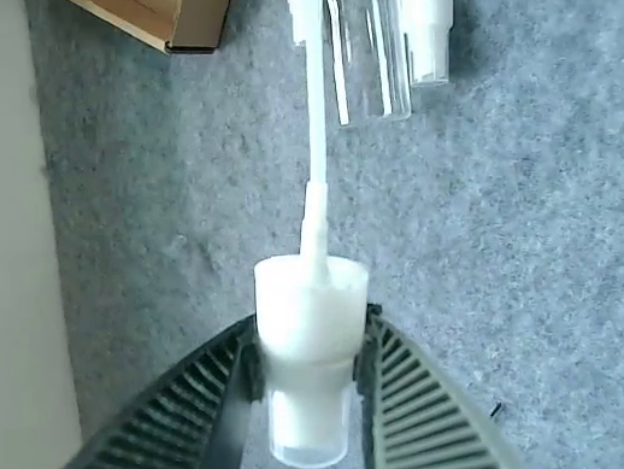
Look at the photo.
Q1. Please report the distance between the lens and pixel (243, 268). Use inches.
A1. Close to 14.6 inches.

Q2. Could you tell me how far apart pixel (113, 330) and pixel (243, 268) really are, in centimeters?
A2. About 18.1 centimeters apart.

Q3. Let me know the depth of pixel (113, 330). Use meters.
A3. It's about 0.479 meters away.

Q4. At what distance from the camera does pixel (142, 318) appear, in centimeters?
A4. 45.0 centimeters, roughly.

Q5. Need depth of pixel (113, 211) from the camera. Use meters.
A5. Its depth is about 0.431 meters.

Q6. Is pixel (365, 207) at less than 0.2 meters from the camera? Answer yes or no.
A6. no

